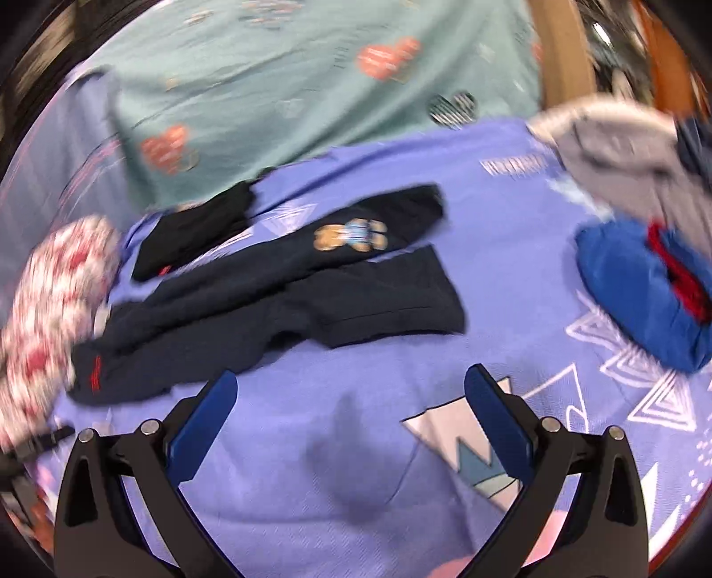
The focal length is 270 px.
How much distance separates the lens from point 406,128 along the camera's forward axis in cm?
59.1

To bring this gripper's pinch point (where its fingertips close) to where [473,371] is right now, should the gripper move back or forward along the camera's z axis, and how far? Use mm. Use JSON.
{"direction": "back", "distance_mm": 27}

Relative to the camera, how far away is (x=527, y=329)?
0.204 metres

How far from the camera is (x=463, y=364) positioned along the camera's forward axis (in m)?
0.201

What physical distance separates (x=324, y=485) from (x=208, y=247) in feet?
1.367

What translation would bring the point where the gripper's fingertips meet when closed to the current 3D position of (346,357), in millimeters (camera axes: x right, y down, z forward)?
(-6, 23, 108)

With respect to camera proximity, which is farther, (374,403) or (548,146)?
(548,146)

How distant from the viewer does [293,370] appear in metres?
0.239

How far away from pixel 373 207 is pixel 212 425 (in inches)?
11.95

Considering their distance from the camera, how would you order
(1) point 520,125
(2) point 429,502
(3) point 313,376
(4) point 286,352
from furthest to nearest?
(1) point 520,125
(4) point 286,352
(3) point 313,376
(2) point 429,502

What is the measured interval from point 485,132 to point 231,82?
0.597 metres

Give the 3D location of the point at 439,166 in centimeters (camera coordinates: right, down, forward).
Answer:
(16.3, -23.2, 45.5)

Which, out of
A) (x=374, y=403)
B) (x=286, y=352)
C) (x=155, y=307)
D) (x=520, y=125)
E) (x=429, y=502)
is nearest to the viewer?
(x=429, y=502)

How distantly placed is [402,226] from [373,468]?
0.856ft

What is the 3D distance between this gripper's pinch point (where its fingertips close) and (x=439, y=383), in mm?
99

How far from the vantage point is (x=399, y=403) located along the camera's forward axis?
0.193 m

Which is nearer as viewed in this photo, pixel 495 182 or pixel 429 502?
pixel 429 502

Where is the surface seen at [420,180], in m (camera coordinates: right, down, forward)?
(0.117, -0.188, 0.434)

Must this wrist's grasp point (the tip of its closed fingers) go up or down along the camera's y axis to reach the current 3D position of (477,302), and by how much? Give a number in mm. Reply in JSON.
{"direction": "up", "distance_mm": 25}

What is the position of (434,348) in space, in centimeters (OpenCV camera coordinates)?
(6.9, 4.9, 22.0)

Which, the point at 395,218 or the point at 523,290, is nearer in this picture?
the point at 523,290

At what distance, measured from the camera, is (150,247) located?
0.442 metres

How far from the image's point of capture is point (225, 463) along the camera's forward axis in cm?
17.4

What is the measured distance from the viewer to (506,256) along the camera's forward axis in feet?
0.910

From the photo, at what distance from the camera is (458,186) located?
0.407 meters

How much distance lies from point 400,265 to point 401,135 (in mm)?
470

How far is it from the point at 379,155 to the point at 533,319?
428mm
